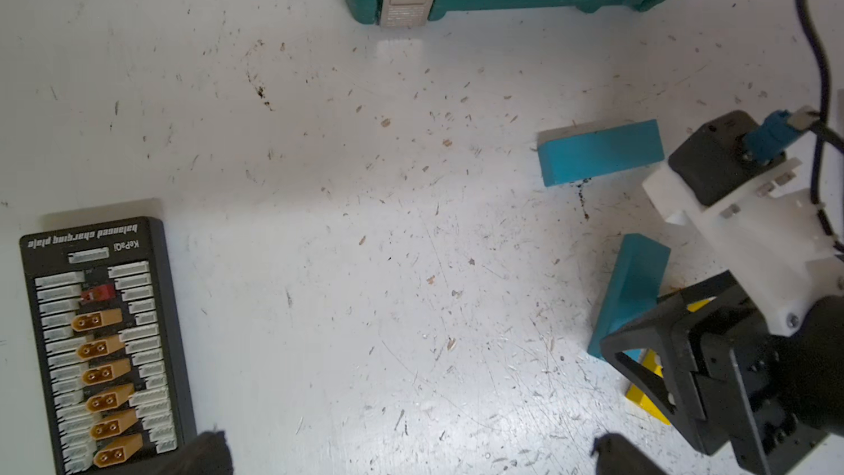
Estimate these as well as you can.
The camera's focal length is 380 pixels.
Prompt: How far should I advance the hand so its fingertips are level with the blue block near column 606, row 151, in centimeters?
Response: 20.8

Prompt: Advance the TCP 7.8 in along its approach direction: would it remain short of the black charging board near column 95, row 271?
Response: No.

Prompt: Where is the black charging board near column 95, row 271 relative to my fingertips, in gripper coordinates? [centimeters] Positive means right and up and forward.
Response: -18.3, -2.7, 12.5

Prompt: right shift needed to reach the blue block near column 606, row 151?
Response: Yes.

